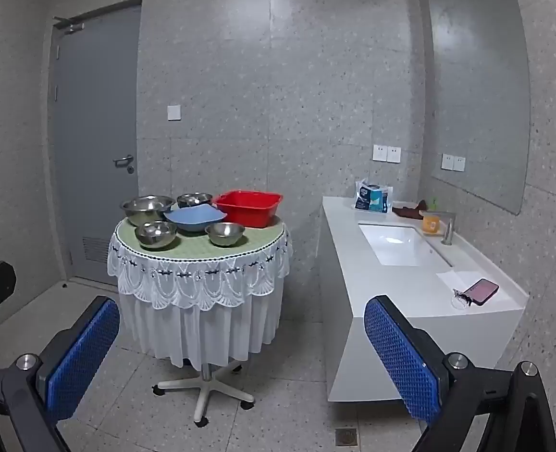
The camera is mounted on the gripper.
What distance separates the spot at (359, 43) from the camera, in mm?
1360
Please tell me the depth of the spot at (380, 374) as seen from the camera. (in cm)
69
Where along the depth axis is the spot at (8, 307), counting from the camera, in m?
1.33
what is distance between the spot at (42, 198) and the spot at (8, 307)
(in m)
0.85
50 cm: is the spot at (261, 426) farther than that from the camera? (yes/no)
yes
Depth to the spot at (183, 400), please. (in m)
1.13
